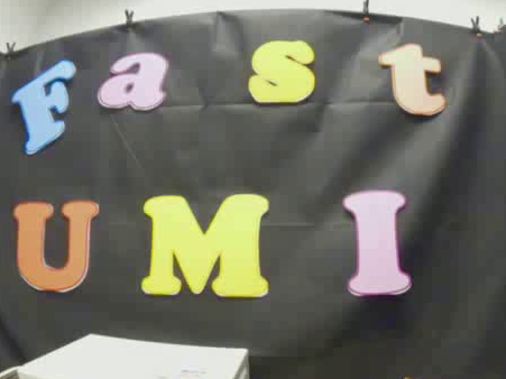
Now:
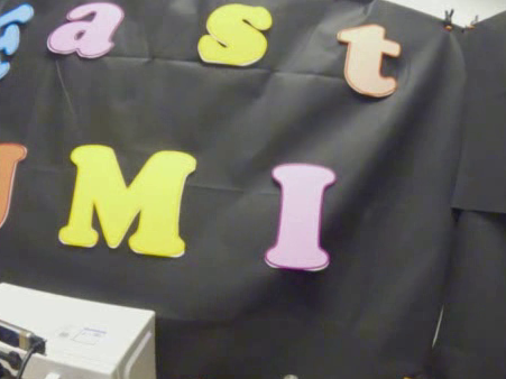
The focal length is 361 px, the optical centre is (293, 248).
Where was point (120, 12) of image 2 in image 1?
[164, 62]
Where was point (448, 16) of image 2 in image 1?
[475, 24]
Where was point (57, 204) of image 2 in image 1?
[137, 256]
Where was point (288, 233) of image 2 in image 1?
[368, 261]
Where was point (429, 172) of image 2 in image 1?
[492, 182]
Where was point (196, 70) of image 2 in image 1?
[252, 111]
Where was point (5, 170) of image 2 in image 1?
[79, 227]
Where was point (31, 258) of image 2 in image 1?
[117, 309]
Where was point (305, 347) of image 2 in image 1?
[398, 369]
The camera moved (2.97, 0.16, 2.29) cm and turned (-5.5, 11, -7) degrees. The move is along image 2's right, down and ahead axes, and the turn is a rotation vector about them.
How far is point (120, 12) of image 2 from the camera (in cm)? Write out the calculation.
Match in image 1: (164, 62)
Lens distortion: too large to triangulate
Depth by eye ≈ 75.3 cm
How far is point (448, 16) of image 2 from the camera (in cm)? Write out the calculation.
Match in image 1: (475, 24)
Lens distortion: too large to triangulate
Depth by eye ≈ 89.9 cm
